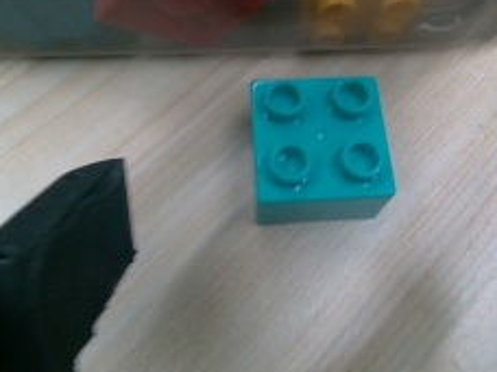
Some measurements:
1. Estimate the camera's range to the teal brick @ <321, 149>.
The teal brick @ <321, 149> sits about 11.1cm away.
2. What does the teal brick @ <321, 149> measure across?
Somewhere near 3.2cm.
